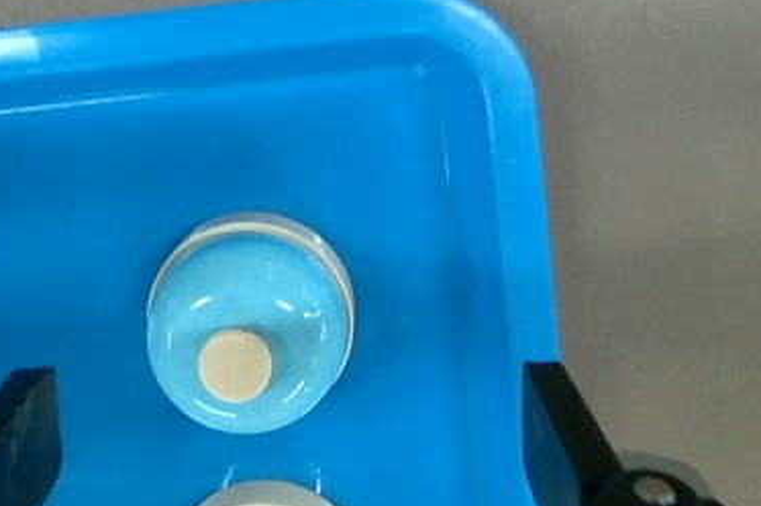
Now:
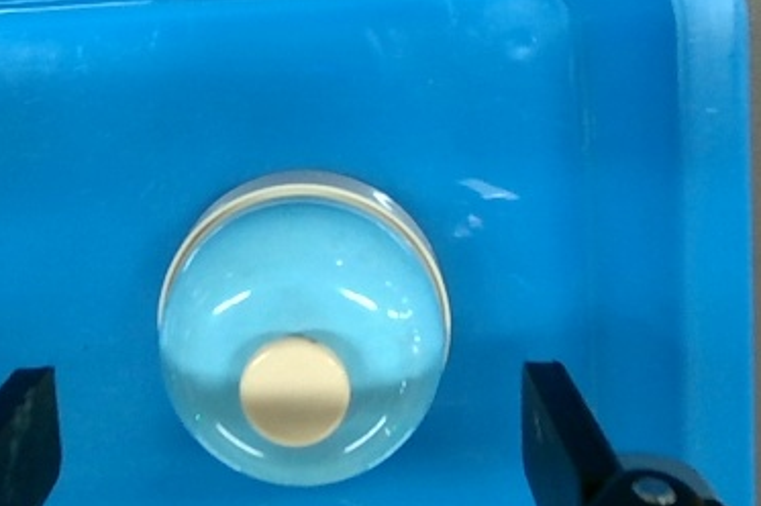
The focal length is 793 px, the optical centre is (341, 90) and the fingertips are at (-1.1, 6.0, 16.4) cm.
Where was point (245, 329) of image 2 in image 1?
[202, 325]
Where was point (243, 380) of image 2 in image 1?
[201, 361]
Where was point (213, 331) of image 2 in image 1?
[181, 327]
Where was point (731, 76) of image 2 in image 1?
[526, 138]
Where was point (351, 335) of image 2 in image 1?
[274, 327]
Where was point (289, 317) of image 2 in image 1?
[231, 316]
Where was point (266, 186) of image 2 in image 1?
[219, 224]
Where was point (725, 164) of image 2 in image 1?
[526, 194]
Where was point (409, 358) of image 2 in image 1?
[317, 343]
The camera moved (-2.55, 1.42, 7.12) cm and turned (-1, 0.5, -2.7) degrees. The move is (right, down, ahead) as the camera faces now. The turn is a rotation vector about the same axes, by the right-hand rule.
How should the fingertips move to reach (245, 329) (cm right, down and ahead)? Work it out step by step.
Match in image 1: (202, 325)
Lens distortion: small
Without the rotation = (202, 325) rotated by (1, -0.5, 2.7) degrees = (185, 303)
Disparity in x = 185 − 245 = -60 px
Pixels from centre = 185 − 341 = -156 px
Depth = (focal length × move right − pixels from centre × move ahead) / disparity = (793 × (-2.55) − (-156) × 7.12) / (-60) = (-2022.15 − (-1110.72)) / (-60) = -911.43 / (-60) = 15.2 cm
Right of the camera = (x − centre x) × depth / focal length = (245 − 341) × 15.2 / 793 = -1.8 cm
Down from the camera = (y − centre y) × depth / focal length = (329 − 90) × 15.2 / 793 = 4.6 cm
From the fingertips = (right, down, depth) − fingertips = (-1.8, 4.6, 15.2) − (-1.1, 6.0, 16.4) = (-0.7, -1.4, -1.2) cm
If I closed now, would that point be between the fingertips? maybe
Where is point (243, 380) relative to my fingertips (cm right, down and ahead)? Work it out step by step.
Match in image 1: (201, 361)
Lens distortion: small
Without the rotation = (201, 361) rotated by (1, -0.5, 2.7) degrees = (182, 339)
Disparity in x = 182 − 243 = -61 px
Pixels from centre = 182 − 341 = -159 px
Depth = (focal length × move right − pixels from centre × move ahead) / disparity = (793 × (-2.55) − (-159) × 7.12) / (-61) = (-2022.15 − (-1132.08)) / (-61) = -890.07 / (-61) = 14.6 cm
Right of the camera = (x − centre x) × depth / focal length = (243 − 341) × 14.6 / 793 = -1.8 cm
Down from the camera = (y − centre y) × depth / focal length = (380 − 90) × 14.6 / 793 = 5.3 cm
From the fingertips = (right, down, depth) − fingertips = (-1.8, 5.3, 14.6) − (-1.1, 6.0, 16.4) = (-0.7, -0.7, -1.8) cm
If I closed now, would that point be between the fingertips? yes
